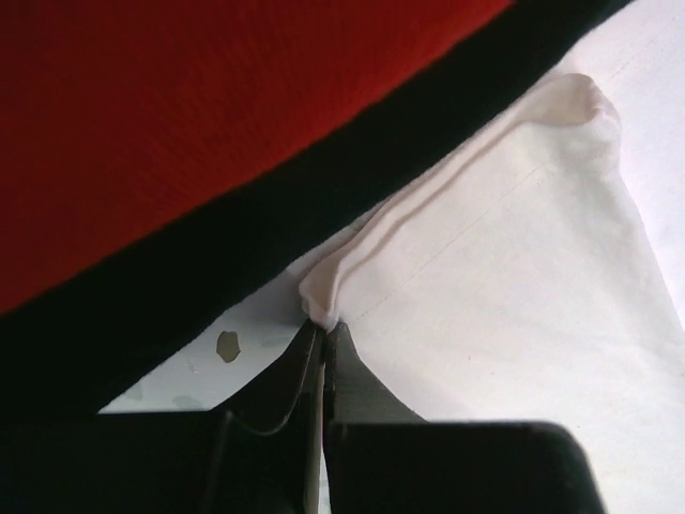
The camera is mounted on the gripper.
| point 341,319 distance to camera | 15 centimetres. |
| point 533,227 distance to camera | 16 centimetres. |
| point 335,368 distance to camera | 10 centimetres. |
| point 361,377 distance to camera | 9 centimetres. |
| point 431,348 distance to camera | 18 centimetres. |
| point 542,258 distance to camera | 17 centimetres. |
